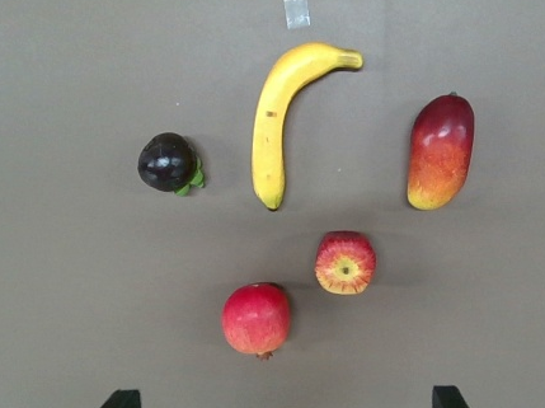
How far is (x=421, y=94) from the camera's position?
0.519 m

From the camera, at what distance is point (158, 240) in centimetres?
59.8

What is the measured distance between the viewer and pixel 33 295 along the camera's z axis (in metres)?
0.637

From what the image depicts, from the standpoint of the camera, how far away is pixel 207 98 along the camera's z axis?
55.4 cm

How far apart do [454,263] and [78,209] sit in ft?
1.461

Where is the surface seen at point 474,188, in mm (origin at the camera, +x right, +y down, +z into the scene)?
(226, -17, 531)

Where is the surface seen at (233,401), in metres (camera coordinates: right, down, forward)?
(-0.049, 0.252, 0.631)

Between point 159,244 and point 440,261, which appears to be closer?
point 440,261

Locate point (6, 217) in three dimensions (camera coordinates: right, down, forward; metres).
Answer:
(-0.315, 0.017, 0.619)

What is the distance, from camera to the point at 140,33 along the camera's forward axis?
0.550 meters

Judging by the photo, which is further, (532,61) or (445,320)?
(445,320)

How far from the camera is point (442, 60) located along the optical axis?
1.668ft

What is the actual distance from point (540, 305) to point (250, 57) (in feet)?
1.433

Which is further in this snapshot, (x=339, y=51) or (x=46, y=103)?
(x=46, y=103)

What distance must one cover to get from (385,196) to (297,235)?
110 millimetres

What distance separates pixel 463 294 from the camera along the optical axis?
1.831 ft

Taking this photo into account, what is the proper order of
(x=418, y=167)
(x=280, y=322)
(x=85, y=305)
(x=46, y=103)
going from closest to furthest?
(x=418, y=167) → (x=280, y=322) → (x=46, y=103) → (x=85, y=305)

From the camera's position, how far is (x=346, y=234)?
0.536 m

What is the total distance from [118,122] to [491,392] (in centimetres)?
54.7

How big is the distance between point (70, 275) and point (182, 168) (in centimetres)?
21.9

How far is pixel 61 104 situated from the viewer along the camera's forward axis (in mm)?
579

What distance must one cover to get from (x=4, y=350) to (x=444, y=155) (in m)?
0.593

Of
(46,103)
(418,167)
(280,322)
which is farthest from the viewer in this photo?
(46,103)
